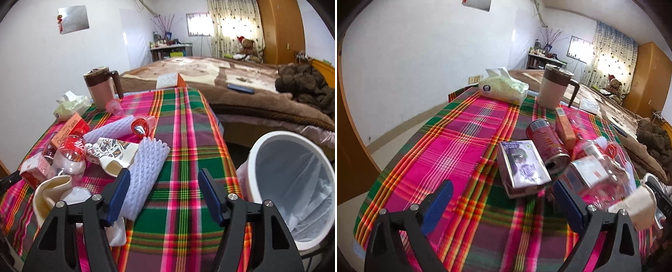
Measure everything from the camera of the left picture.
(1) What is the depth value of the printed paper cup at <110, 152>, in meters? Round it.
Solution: The depth is 0.20 meters.
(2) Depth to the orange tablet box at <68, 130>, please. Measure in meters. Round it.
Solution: The camera is 0.23 meters from the orange tablet box at <68, 130>.
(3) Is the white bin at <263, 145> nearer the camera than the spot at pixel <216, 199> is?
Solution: no
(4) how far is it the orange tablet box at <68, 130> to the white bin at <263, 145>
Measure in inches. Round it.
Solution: approx 15 inches
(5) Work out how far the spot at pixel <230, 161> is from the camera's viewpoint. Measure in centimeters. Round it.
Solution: 18 centimeters.
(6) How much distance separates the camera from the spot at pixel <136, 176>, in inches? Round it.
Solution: Close to 6 inches.
